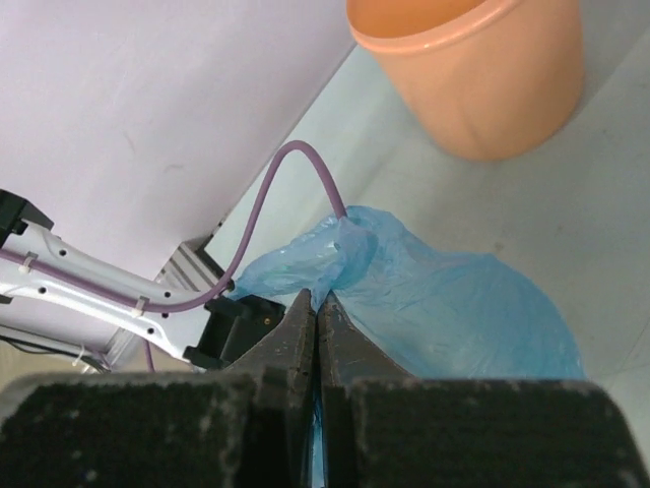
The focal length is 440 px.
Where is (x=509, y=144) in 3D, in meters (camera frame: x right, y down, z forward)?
(0.232, -0.125, 0.554)

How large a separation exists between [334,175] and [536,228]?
0.34m

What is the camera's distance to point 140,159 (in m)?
0.80

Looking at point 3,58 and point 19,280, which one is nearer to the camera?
point 19,280

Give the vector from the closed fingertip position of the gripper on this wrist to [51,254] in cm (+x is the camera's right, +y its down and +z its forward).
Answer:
(-23.2, -0.8, 22.1)

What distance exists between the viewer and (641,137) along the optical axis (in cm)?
50.0

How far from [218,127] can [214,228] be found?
22.1 centimetres

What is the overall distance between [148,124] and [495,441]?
84.8 centimetres

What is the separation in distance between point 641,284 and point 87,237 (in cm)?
85.9

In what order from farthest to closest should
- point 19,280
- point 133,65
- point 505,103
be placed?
point 133,65 → point 505,103 → point 19,280

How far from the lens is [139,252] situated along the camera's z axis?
89.1 cm

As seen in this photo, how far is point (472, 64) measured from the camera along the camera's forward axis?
0.44 metres

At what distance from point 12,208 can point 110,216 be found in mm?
483

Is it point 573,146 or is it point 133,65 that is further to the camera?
point 133,65

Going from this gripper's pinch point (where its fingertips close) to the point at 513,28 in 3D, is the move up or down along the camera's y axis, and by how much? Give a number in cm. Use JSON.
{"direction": "up", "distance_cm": 21.9}

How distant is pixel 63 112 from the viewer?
2.293ft

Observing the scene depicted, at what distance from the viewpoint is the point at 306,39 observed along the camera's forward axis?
849mm

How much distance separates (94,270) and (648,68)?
0.66 m

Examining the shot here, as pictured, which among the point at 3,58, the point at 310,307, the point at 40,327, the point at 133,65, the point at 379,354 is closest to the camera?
the point at 379,354

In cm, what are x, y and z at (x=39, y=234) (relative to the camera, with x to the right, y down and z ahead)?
(-24.6, -0.8, 37.0)

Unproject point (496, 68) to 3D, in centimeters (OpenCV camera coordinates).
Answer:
(17.3, -17.8, 44.5)

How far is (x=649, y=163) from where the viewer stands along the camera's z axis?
0.48m

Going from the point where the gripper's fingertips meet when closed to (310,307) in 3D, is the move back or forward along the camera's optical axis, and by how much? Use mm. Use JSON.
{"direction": "back", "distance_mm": 29}

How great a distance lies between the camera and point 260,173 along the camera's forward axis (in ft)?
3.08

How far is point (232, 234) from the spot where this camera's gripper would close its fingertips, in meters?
0.73

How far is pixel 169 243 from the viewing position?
91.5 centimetres

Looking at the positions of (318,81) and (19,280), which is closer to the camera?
(19,280)
